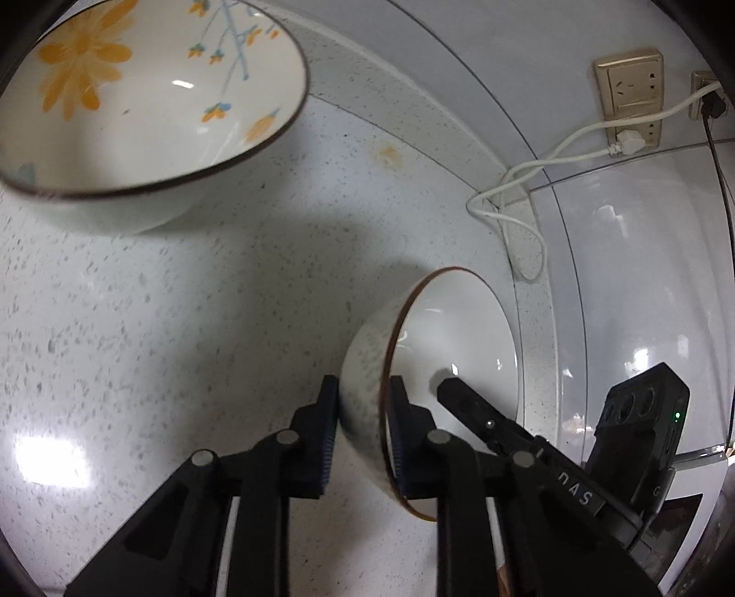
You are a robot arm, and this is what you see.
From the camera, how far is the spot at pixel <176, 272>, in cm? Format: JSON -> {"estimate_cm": 9.7}
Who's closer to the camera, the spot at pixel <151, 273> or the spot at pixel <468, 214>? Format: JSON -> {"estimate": "spot at pixel <151, 273>"}
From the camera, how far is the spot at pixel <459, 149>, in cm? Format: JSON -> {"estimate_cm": 22.0}
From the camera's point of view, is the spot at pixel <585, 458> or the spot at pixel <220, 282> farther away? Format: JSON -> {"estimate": "spot at pixel <585, 458>"}
